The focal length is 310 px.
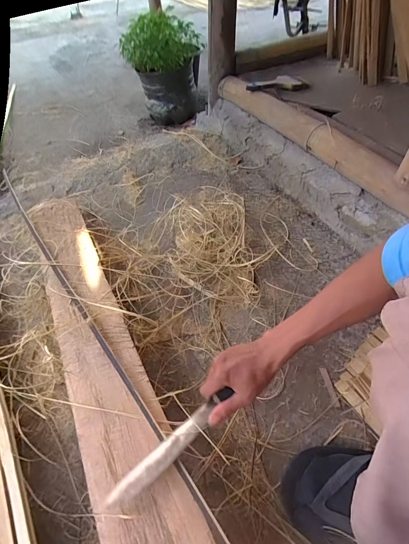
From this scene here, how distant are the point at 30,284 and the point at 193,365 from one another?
443 mm

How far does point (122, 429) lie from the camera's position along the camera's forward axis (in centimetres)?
46.9

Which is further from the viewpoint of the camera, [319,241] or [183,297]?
[319,241]

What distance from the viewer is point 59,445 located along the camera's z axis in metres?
0.55

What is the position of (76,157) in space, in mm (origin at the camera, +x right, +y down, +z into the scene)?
(-502, -449, 1219)

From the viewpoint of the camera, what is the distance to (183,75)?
3.948 ft

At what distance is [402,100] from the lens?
885 mm

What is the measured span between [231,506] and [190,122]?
1.28 m

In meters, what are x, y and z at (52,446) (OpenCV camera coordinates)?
(-0.264, 0.304, 0.546)

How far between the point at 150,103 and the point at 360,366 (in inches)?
49.09

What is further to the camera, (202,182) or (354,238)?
(202,182)

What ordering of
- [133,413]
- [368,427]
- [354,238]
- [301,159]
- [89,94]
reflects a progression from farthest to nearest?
[89,94]
[301,159]
[354,238]
[368,427]
[133,413]

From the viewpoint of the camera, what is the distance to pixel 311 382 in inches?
23.23

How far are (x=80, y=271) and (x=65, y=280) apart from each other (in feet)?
0.12

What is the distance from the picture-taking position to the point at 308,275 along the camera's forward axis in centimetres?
75.6

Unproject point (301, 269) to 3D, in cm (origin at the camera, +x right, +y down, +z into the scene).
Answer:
(23.8, -0.6, 76.1)

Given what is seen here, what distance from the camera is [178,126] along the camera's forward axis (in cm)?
130.1

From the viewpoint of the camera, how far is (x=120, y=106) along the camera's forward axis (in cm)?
146.0

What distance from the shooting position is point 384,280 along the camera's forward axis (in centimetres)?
38.4

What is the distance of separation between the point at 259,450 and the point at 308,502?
98mm

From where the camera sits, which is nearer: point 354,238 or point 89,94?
point 354,238

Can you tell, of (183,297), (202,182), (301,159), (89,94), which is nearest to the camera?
(183,297)

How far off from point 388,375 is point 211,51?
116.2cm
